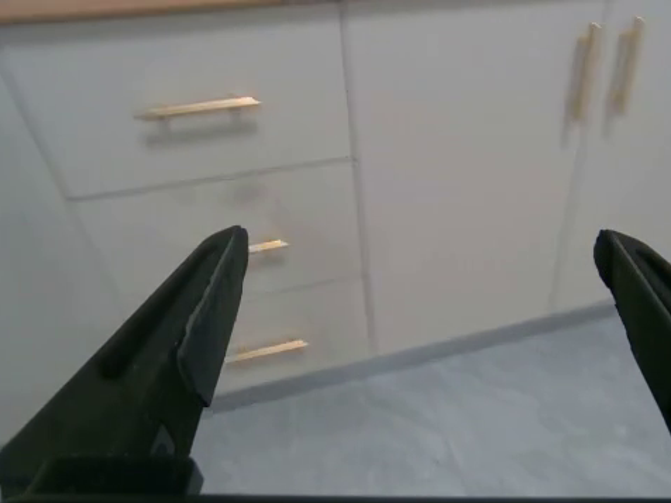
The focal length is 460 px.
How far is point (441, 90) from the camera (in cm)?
67.0
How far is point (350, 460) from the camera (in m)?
0.865
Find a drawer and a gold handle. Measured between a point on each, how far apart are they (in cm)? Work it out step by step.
Drawer: at (93, 71), depth ~ 52.8 cm
Gold handle: at (159, 113), depth ~ 56.9 cm
Offset across the image ~ 6.8 cm
Depth offset = 56.9 - 52.8 = 4.1 cm
Total distance = sqrt(offset across the image**2 + depth offset**2) = sqrt(6.8**2 + 4.1**2) = 7.9 cm
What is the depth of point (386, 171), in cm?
72.0
